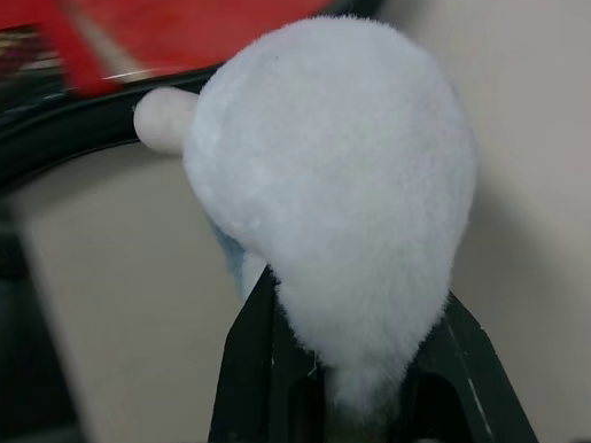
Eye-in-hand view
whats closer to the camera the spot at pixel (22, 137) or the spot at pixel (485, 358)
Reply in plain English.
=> When the spot at pixel (22, 137) and the spot at pixel (485, 358) are compared by distance to the camera, the closer is the spot at pixel (485, 358).
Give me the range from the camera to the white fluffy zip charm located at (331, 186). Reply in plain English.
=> The depth at the white fluffy zip charm located at (331, 186) is 0.062 metres.
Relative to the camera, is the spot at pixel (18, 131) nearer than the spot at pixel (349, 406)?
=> no
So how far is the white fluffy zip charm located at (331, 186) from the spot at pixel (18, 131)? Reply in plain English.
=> As the crow flies, the white fluffy zip charm located at (331, 186) to the spot at pixel (18, 131) is 0.130 metres.
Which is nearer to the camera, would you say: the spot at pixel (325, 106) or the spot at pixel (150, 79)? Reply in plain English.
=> Between the spot at pixel (325, 106) and the spot at pixel (150, 79), the one more in the foreground is the spot at pixel (325, 106).
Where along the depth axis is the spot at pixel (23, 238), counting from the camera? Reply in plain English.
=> The spot at pixel (23, 238) lies at roughly 0.157 metres from the camera.
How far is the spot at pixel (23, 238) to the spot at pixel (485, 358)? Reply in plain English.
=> The vector from the spot at pixel (23, 238) to the spot at pixel (485, 358) has a length of 0.154 metres.
